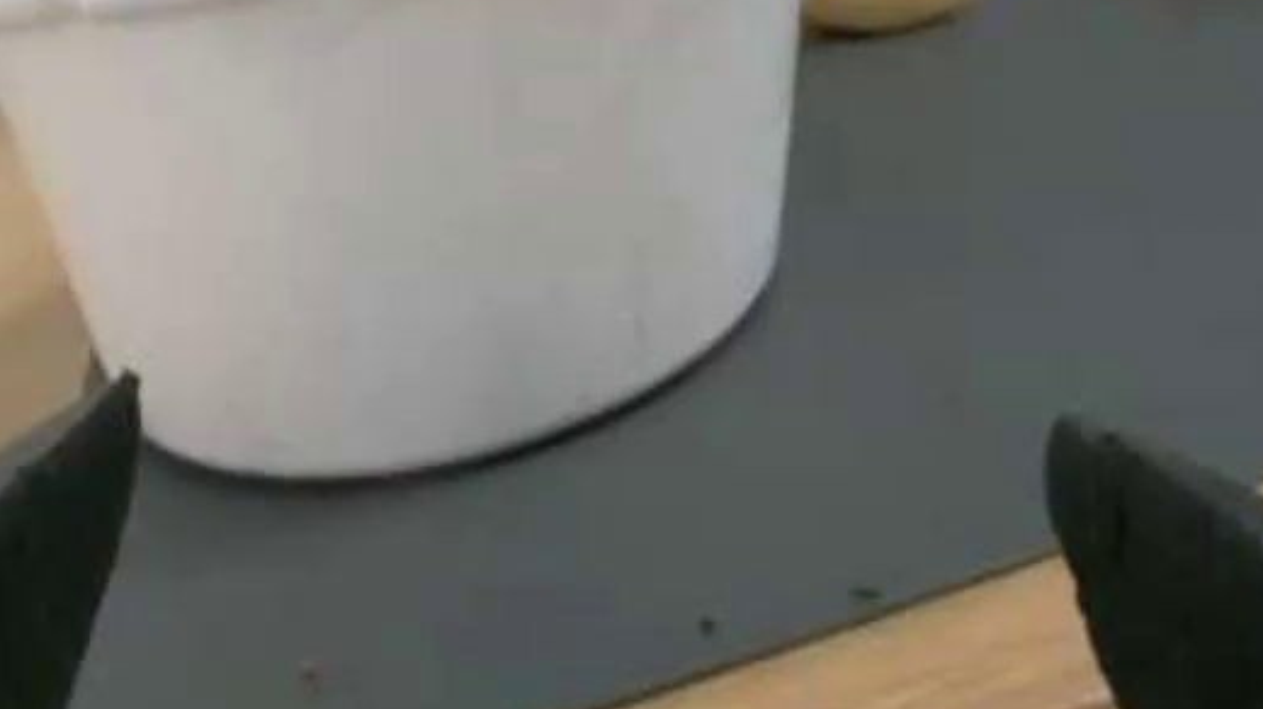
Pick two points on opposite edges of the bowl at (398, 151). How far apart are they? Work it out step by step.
Physical span ≈ 17.0 cm
Edge pixels: (59, 245), (797, 42)
Span in the image = sqrt((797 - 59)^2 + (245 - 42)^2) = 765 px
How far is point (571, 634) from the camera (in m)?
0.213
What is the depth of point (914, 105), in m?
0.399
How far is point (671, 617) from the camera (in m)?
0.211
